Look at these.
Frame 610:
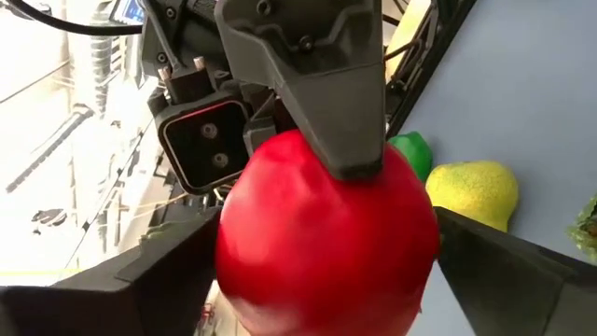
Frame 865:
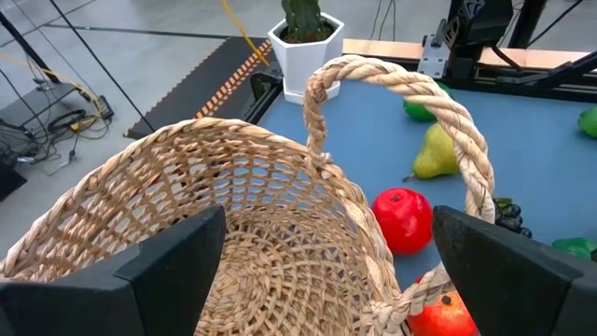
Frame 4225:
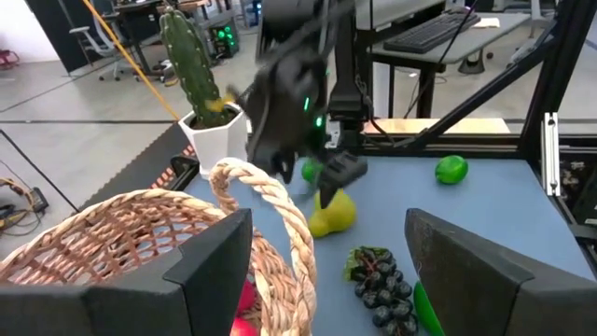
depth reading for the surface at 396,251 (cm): 48
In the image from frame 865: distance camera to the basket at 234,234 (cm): 44
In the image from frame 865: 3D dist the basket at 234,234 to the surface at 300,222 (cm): 10
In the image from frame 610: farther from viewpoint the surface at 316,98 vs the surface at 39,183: surface at 39,183
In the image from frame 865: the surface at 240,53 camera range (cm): 267
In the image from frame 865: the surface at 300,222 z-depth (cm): 43
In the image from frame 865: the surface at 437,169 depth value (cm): 45
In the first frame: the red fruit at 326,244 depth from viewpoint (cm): 7
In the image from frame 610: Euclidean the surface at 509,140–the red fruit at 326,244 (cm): 33
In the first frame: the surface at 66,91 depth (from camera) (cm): 401
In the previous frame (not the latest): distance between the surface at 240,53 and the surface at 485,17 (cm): 245
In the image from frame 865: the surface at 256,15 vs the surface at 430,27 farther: surface at 256,15
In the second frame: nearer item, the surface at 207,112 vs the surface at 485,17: surface at 485,17
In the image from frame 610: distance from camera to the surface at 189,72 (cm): 16
